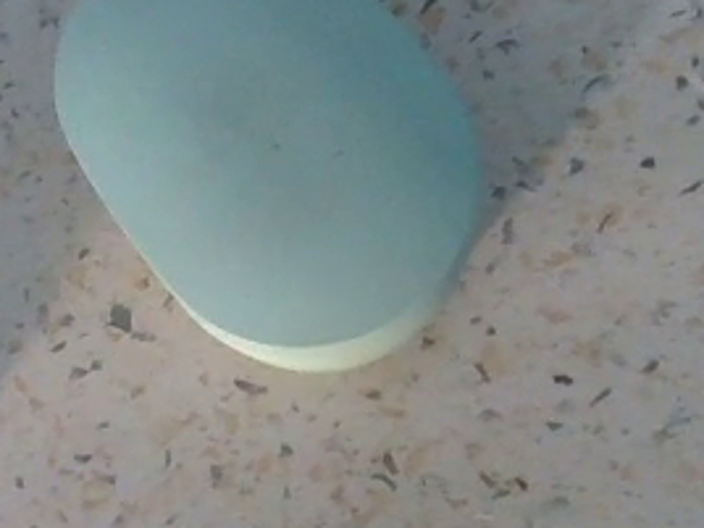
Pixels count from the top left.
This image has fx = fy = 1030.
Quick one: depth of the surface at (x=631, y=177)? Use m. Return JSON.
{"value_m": 0.142}

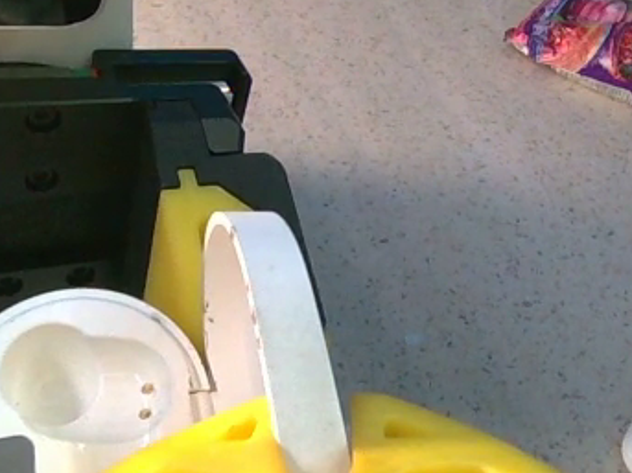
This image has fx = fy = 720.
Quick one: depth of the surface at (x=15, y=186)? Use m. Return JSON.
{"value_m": 0.140}

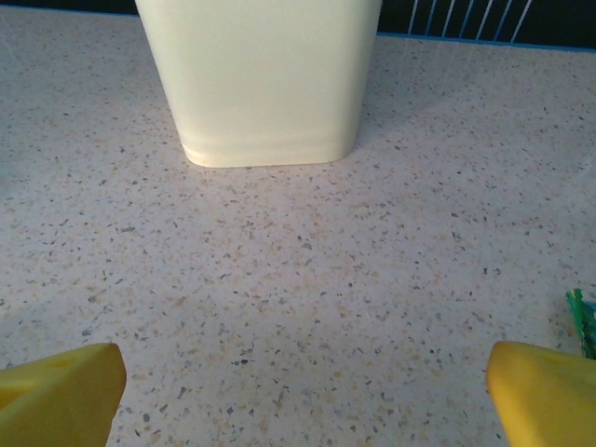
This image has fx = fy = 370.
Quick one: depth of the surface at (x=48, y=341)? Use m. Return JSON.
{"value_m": 0.163}

